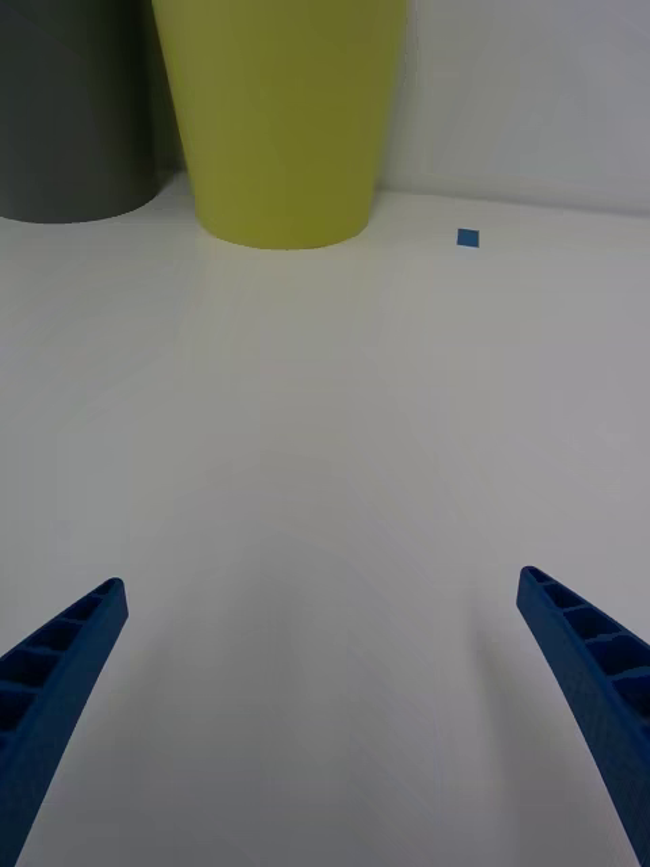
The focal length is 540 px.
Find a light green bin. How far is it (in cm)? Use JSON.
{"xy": [286, 114], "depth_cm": 36.5}
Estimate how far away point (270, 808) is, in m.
0.154
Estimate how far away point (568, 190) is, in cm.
53.4
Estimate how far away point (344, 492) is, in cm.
24.6
